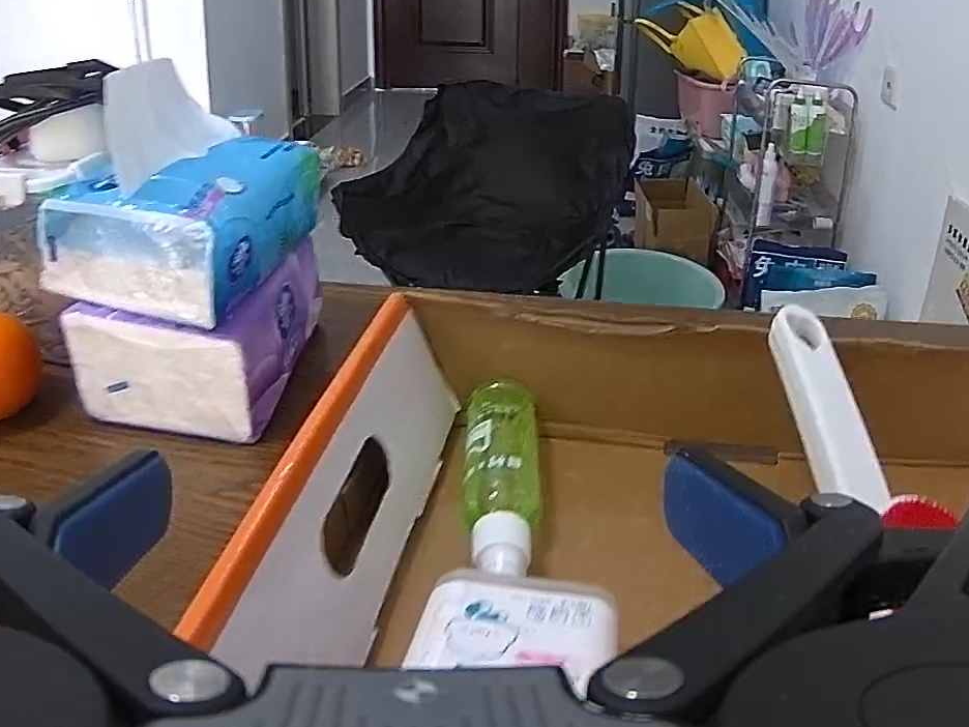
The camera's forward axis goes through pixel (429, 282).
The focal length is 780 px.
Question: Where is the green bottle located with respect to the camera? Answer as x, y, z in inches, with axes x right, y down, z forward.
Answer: (1.3, 3.0, 12.4)

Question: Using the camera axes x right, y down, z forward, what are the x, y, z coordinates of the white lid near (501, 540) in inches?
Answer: (1.2, 4.0, 10.7)

